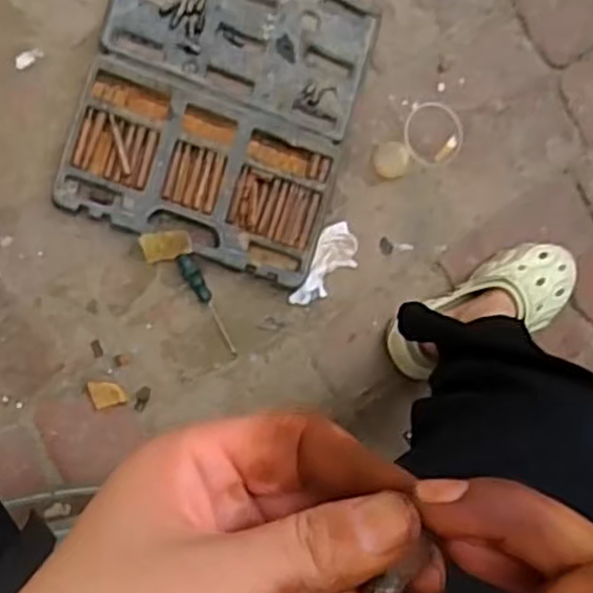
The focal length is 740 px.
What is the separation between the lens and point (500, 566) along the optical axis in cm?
18.3

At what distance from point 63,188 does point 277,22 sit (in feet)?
1.156

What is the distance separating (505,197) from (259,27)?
40.9cm

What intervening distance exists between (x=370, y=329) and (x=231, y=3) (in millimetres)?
452

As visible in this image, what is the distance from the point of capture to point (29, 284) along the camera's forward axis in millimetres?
879

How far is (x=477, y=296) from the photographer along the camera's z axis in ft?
3.299

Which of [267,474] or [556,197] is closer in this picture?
[267,474]

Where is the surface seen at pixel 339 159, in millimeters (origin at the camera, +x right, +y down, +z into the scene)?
(48, -172, 1027)

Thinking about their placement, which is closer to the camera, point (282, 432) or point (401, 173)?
point (282, 432)

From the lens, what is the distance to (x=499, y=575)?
0.603 ft

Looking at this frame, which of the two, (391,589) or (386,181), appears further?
(386,181)

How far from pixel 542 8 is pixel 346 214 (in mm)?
410

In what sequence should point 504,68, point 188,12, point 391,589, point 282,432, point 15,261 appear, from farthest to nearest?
point 504,68, point 188,12, point 15,261, point 282,432, point 391,589

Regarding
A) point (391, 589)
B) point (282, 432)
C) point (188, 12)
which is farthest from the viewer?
point (188, 12)

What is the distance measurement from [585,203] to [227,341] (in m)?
0.559

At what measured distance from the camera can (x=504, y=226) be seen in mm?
1117

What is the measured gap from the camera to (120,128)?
0.918 m

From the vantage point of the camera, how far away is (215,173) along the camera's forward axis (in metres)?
0.953

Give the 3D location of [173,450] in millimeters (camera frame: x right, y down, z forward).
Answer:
(-33, 42, 195)

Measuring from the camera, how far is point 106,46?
0.933 m

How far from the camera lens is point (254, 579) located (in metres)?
0.167

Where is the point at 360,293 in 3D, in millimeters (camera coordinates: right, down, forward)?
(80, 1, 1034)

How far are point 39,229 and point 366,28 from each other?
50.3 cm
